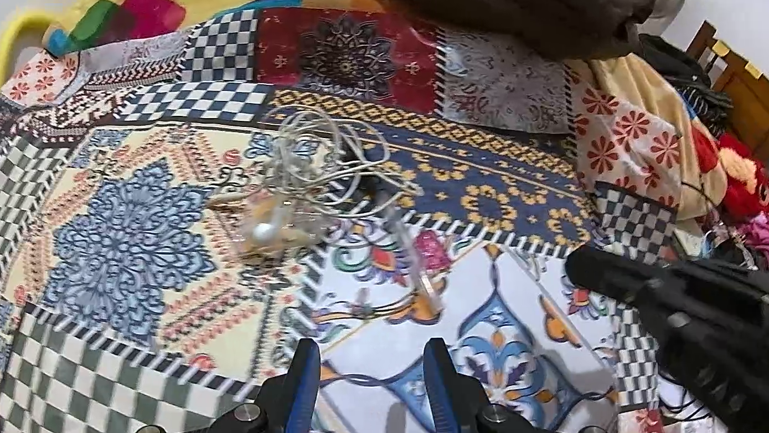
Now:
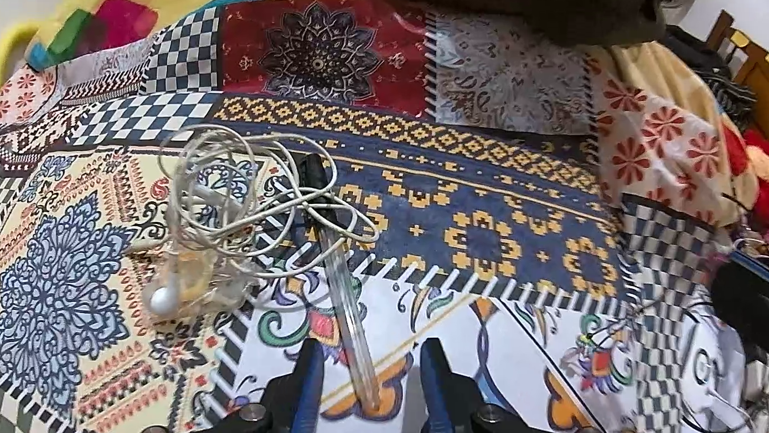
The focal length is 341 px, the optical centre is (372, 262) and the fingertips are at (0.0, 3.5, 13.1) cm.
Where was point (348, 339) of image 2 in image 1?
[403, 266]
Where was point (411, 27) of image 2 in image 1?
[425, 40]
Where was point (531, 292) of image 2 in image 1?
[526, 242]
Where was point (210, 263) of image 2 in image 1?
[295, 210]
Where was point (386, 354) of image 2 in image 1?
[429, 277]
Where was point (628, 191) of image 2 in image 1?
[600, 179]
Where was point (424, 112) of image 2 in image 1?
[433, 111]
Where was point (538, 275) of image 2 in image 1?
[530, 231]
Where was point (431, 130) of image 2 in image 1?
[445, 125]
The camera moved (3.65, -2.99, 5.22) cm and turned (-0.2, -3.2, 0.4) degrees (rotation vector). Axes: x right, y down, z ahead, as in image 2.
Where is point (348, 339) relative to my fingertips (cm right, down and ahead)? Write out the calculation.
Match in image 1: (403, 266)
Lens distortion: small
Without the rotation = (403, 266) rotated by (0.2, 3.2, -0.4) degrees = (422, 265)
Parallax in x = 422 - 348 = 74 px
Pixels from centre = 422 - 372 = 50 px
Depth = (focal length * move right - pixels from centre * move ahead) / parallax = (341 * 3.65 - 50 * 5.22) / 74 = (1244.65 - 261) / 74 = 983.65 / 74 = 13.3 cm
Right of the camera = (x - centre x) * depth / focal length = (348 - 372) * 13.3 / 341 = -0.9 cm
Down from the camera = (y - centre y) * depth / focal length = (339 - 262) * 13.3 / 341 = 3.0 cm
From the fingertips = (right, down, depth) - fingertips = (-0.9, 3.0, 13.3) - (0.0, 3.5, 13.1) = (-0.9, -0.5, 0.2) cm
Between the fingers? yes
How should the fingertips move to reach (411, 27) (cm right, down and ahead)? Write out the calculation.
Match in image 1: (425, 40)
Lens distortion: too large to triangulate
Estimated depth ~ 24.4 cm
Right of the camera ~ 3.4 cm
Down from the camera ~ -20.4 cm
From the fingertips = (right, down, depth) - fingertips = (3.4, -20.4, 24.4) - (0.0, 3.5, 13.1) = (3.4, -23.9, 11.3) cm
Between the fingers? no
